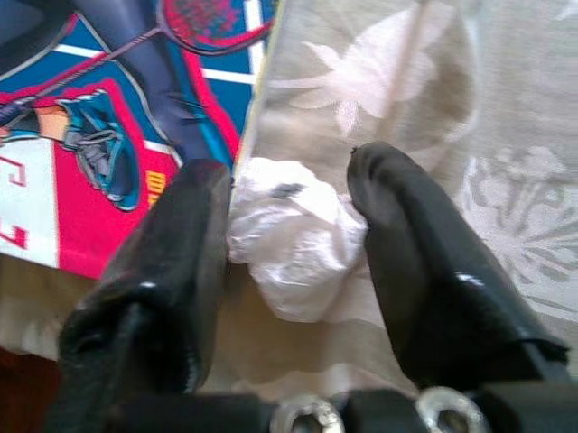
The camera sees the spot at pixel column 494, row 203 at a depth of 119 millimeters.
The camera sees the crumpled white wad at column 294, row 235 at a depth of 97 millimeters.
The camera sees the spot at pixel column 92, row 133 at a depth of 121 millimeters.
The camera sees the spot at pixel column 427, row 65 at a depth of 120 millimeters.
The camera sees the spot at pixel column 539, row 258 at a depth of 118 millimeters.
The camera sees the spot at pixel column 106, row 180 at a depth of 120 millimeters.
